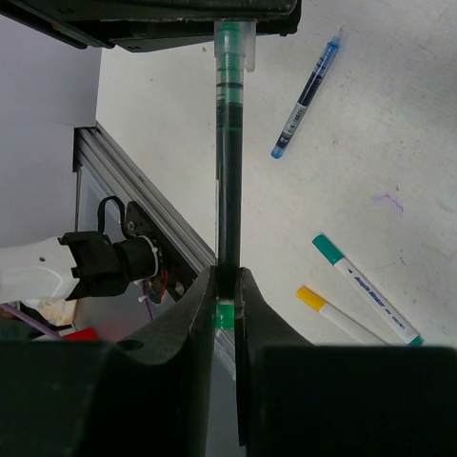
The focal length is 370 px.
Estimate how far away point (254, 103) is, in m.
0.38
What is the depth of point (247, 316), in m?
0.10
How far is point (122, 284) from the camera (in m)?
0.51
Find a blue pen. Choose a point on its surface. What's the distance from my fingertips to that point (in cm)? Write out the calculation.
Where the fingertips would meet: pixel (228, 275), depth ≈ 14.9 cm
Blue pen: pixel (331, 49), depth ≈ 29.6 cm
Forward = object depth − fingertip depth = 29.6 − 14.9 = 14.7 cm
Right of the fingertips ≈ 7.7 cm
Down from the fingertips ≈ -16.4 cm
Total distance = √(forward² + right² + down²) = √(14.7² + 7.7² + (-16.4)²) = 23.3 cm
